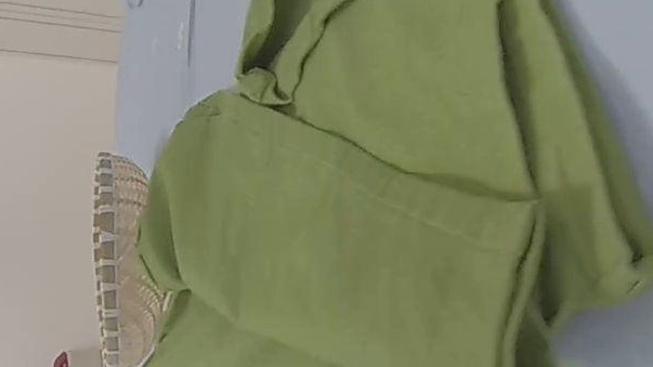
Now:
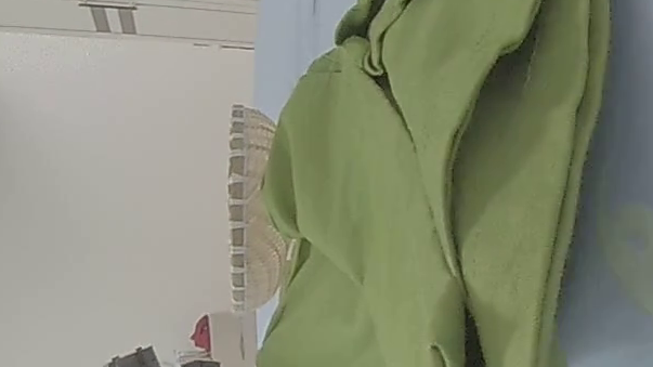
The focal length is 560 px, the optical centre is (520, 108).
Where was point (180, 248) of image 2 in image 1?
[33, 281]
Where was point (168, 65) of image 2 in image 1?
[21, 82]
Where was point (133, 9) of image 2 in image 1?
out of view
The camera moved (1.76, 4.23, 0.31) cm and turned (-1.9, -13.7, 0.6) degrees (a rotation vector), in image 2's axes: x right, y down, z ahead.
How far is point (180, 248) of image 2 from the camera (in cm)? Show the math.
In image 1: (33, 281)
Lens distortion: too large to triangulate
Estimated depth ≈ 273.2 cm
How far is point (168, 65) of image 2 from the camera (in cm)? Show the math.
In image 1: (21, 82)
Lens distortion: too large to triangulate
Estimated depth ≈ 254.0 cm
